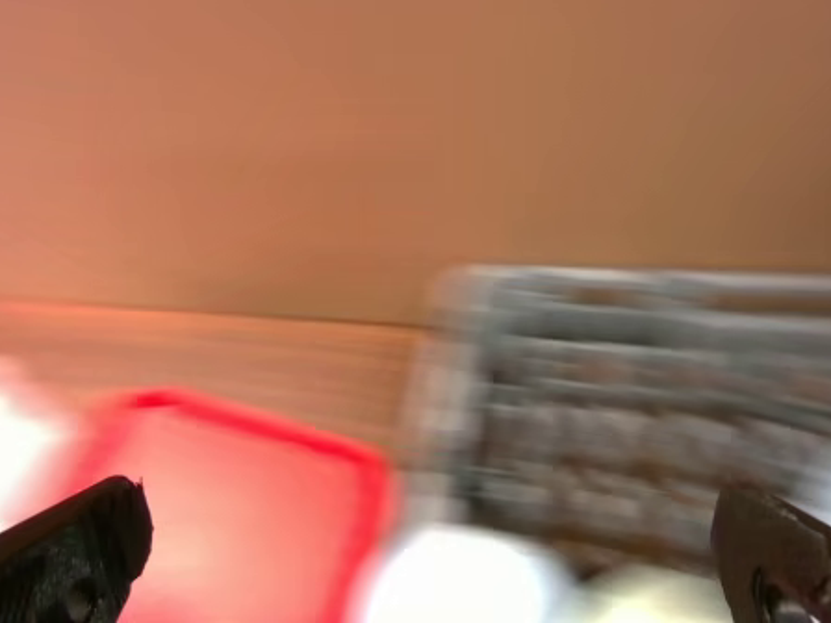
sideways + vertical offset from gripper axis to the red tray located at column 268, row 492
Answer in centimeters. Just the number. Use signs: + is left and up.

13.4, -28.6

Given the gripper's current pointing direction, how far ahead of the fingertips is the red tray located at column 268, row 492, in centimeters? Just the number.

30.6

